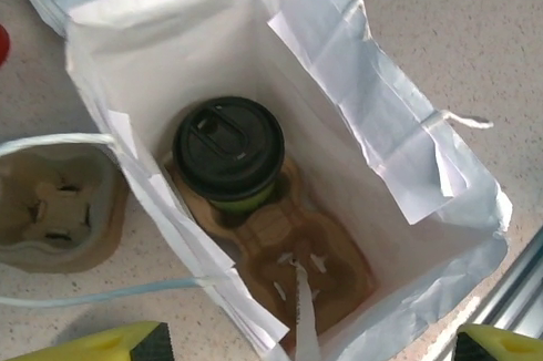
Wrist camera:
With the origin at the takeout coffee and x increasing to the right in the image, is the spare cardboard carrier at (38, 215)'s x coordinate positive or negative? Answer: negative
If you read the image row by row starting at the top edge, which of the spare cardboard carrier at (38, 215) or the takeout coffee comes up first? Answer: the takeout coffee
Told to pick the object farther left in the photo, which should the robot choose: the takeout coffee or the spare cardboard carrier at (38, 215)? Answer: the spare cardboard carrier
